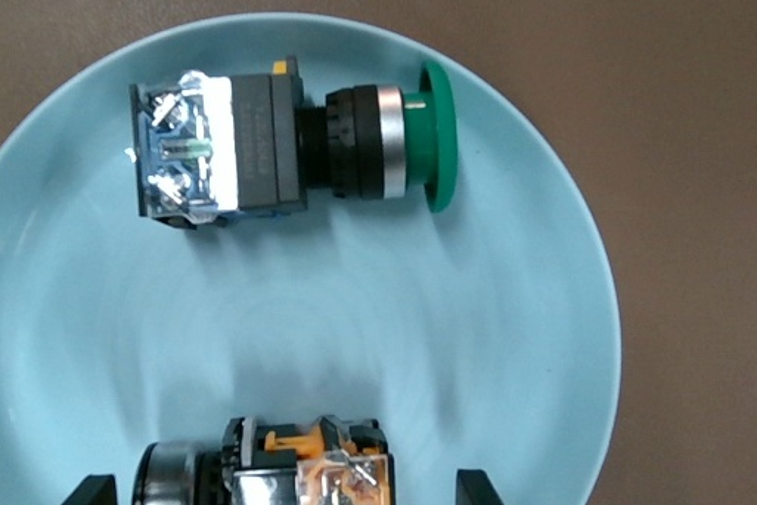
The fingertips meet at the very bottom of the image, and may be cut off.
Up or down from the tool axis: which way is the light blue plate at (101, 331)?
up
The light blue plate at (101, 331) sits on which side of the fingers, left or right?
left
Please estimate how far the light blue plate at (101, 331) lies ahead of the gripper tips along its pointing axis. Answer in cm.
0.8 cm
